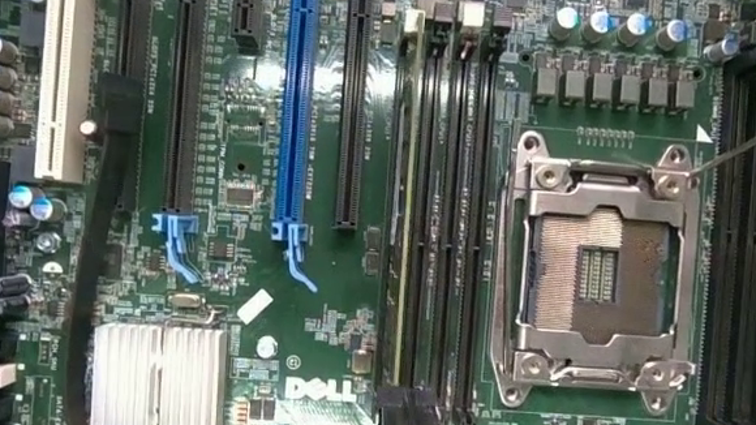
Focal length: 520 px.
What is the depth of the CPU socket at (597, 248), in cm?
19.3
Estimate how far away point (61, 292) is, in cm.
18.9
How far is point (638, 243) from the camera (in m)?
0.19
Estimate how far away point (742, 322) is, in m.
0.19
